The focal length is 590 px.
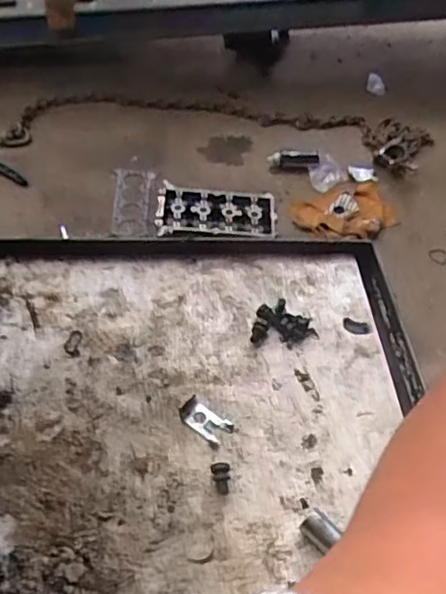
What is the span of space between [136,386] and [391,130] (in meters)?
1.892

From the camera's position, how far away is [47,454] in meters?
0.426

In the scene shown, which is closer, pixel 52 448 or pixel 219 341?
pixel 52 448

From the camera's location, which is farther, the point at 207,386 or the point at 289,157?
the point at 289,157

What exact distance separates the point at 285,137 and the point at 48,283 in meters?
1.689

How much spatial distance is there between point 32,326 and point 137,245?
4.88 inches

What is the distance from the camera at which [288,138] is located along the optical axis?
2.077 meters

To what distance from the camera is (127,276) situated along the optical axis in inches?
21.07

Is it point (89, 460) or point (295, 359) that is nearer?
point (89, 460)

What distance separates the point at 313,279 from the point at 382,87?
6.709ft

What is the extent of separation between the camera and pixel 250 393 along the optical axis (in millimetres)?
471

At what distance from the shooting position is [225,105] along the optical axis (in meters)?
2.195

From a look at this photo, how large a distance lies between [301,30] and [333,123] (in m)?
0.382

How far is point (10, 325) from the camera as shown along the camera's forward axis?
0.493 metres

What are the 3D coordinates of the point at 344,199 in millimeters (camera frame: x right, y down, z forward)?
(391, -316, 1928)

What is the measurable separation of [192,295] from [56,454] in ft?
0.598

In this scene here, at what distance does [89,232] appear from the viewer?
6.217 feet

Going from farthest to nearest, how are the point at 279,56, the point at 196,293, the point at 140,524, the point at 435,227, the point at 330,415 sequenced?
1. the point at 279,56
2. the point at 435,227
3. the point at 196,293
4. the point at 330,415
5. the point at 140,524

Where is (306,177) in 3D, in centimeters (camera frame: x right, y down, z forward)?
(28.2, -40.3, 200.1)

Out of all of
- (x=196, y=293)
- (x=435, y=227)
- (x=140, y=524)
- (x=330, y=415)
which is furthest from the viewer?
(x=435, y=227)

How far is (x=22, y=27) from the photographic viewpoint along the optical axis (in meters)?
2.490

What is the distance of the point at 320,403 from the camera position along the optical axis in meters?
0.472

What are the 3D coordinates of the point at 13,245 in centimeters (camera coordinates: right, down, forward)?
(-19.3, -4.8, 53.5)
